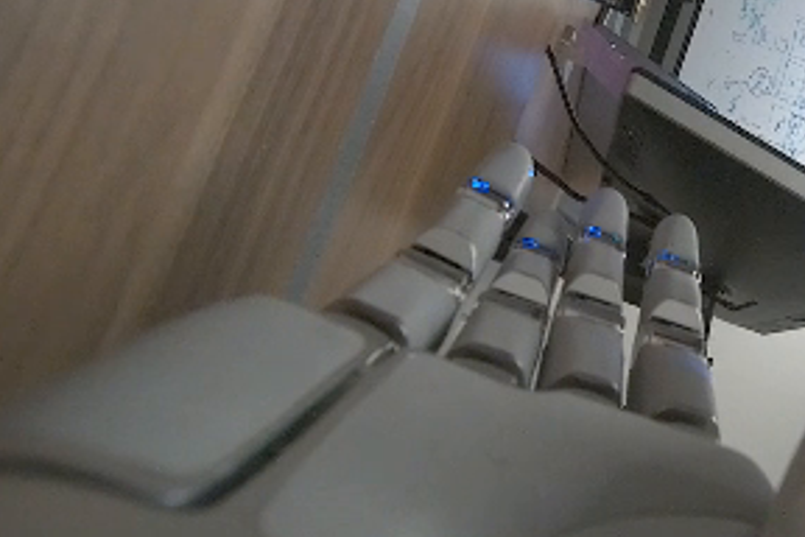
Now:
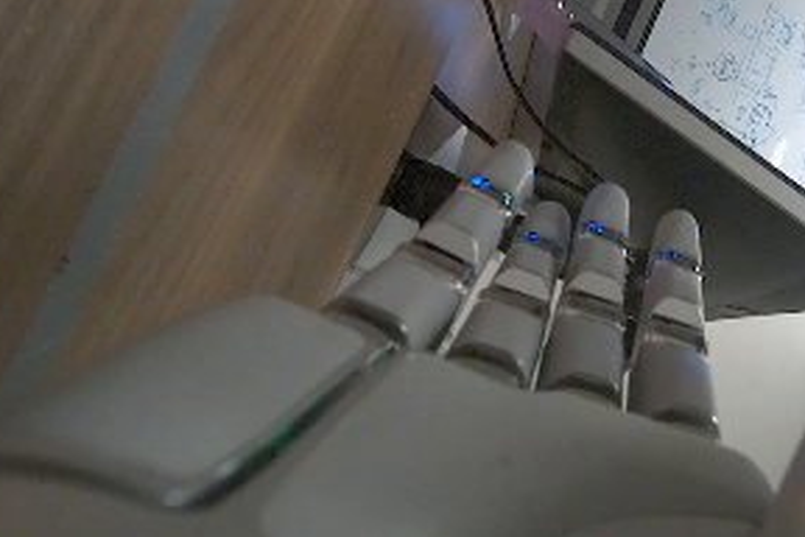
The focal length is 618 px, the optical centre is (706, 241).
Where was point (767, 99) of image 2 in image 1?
[803, 109]
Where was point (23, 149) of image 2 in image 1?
[255, 242]
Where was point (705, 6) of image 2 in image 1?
[736, 26]
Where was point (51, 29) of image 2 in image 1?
[276, 145]
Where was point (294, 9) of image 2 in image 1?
[421, 95]
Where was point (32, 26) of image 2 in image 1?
[266, 145]
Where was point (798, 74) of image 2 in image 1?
out of view
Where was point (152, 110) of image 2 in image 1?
[330, 197]
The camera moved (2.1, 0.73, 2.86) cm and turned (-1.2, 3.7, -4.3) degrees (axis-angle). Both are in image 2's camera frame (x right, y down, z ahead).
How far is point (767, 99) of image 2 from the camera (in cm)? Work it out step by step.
Same point in image 1: (803, 109)
Lens distortion: small, but non-square pixels can throw off triangulation
Depth: about 212.2 cm
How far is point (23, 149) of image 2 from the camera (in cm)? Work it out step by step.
Same point in image 1: (255, 242)
Lens distortion: small
With the camera's turn undone = (255, 242) rotated by (1.2, -3.7, 4.3) degrees = (192, 192)
Shift in x = 192 - 23 = 169 px
Pixels from centre = 192 - 706 = -514 px
Depth = (focal length * move right - pixels from centre * move ahead) / shift = (618 * 2.1 - (-514) * 2.86) / 169 = (1297.8 - (-1470.04)) / 169 = 2767.84 / 169 = 16.4 cm
